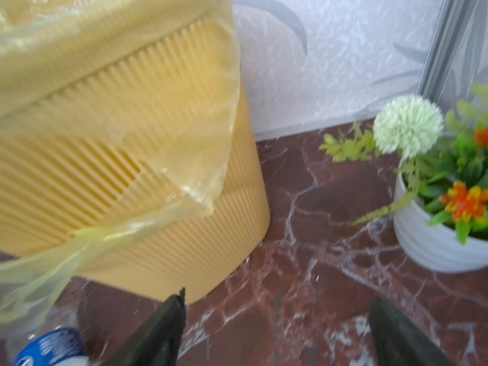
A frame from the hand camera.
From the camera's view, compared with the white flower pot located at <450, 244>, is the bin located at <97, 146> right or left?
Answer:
Left.
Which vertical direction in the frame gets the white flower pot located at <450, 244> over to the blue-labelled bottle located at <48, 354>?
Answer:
Down.
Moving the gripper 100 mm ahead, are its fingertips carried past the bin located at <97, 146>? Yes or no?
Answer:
Yes.
